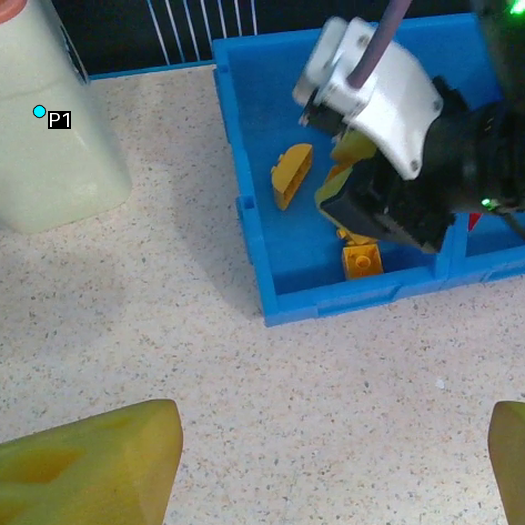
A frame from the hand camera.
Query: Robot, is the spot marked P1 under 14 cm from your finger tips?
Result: No
